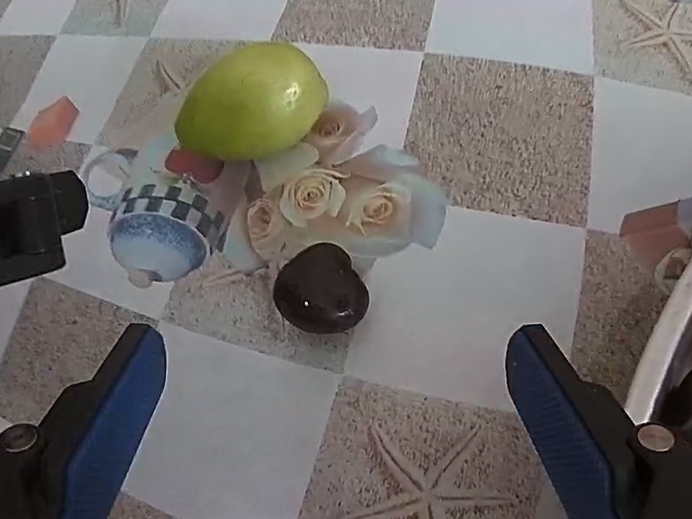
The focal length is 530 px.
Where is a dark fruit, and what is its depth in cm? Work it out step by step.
Location: (318, 290)
Edges: (297, 253), (340, 333)
Apparent span = sqrt((340 - 297)^2 + (333 - 253)^2) = 91 px
Actual span: about 2.7 cm
Distance from the camera = focal length * actual span / apparent span = 530 * 2.7 / 91 = 15.7 cm
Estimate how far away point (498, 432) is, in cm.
13.6
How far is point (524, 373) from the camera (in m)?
0.093
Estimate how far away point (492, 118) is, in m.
0.182
